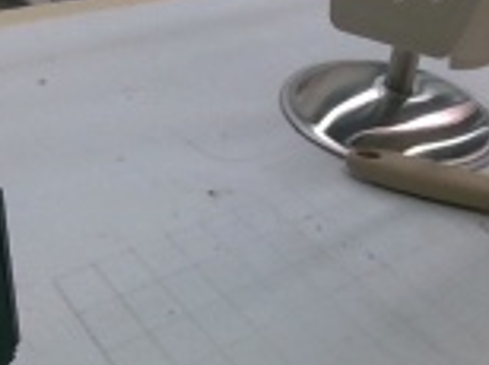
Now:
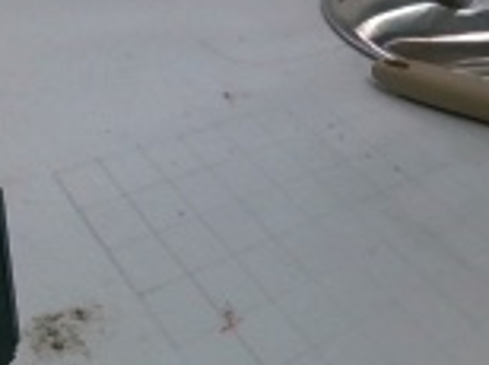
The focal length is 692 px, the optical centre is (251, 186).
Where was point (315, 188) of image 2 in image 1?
[295, 280]
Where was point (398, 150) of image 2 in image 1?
[372, 237]
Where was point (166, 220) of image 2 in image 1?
[157, 319]
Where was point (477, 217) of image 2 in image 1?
[447, 299]
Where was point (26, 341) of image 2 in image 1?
out of view
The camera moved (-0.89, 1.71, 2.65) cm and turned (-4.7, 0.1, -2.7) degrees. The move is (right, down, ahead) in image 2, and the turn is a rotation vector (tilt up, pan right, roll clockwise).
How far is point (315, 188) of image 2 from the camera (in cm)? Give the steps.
Same point in image 1: (295, 280)
Lens distortion: small
Without the rotation = (295, 280) rotated by (4.7, -0.1, 2.7) degrees = (290, 225)
Disparity in y = 225 - 188 = 37 px
Pixels from centre = 225 - 186 = 39 px
Depth = (focal length * move down - pixels from centre * move ahead) / disparity = (692 * 1.71 - 39 * 2.65) / 37 = (1183.32 - 103.35) / 37 = 1079.97 / 37 = 29.2 cm
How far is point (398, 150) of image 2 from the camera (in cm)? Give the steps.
Same point in image 1: (372, 237)
Lens distortion: small
Without the rotation = (372, 237) rotated by (4.7, -0.1, 2.7) degrees = (369, 186)
Disparity in y = 186 - 150 = 36 px
Pixels from centre = 186 - 186 = 0 px
Depth = (focal length * move down - pixels from centre * move ahead) / disparity = (692 * 1.71 - 0 * 2.65) / 36 = (1183.32 - 0) / 36 = 1183.32 / 36 = 32.9 cm
